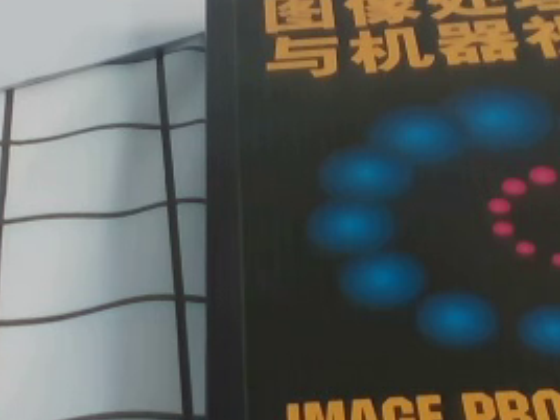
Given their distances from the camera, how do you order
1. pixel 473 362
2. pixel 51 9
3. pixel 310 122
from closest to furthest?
pixel 473 362, pixel 310 122, pixel 51 9

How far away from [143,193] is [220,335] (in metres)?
0.095

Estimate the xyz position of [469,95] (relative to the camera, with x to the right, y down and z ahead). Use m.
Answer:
(0.048, -0.029, 0.332)

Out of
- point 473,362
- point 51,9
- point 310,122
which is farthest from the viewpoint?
point 51,9

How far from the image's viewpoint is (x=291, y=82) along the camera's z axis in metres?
0.341

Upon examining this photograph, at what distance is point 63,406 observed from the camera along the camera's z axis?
295 millimetres

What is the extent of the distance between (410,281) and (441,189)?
0.107 ft

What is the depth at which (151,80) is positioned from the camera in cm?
40.5

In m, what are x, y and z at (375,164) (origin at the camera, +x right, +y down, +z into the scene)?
(0.023, -0.011, 0.312)

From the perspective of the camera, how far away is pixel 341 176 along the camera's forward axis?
0.310 meters

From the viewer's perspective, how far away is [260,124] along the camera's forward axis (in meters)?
0.328

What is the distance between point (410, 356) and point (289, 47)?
12.1cm

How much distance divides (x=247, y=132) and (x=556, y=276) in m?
0.089

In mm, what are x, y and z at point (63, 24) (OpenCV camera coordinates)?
(-73, -63, 432)

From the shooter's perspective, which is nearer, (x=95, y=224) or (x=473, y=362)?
(x=473, y=362)

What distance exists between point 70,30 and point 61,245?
0.366 feet

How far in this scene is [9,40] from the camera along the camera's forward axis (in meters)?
0.425

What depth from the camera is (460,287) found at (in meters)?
0.278

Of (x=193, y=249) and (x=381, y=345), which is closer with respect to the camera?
(x=381, y=345)

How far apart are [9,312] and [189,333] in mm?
48

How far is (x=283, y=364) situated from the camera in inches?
10.34

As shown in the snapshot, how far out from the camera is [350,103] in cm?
33.2
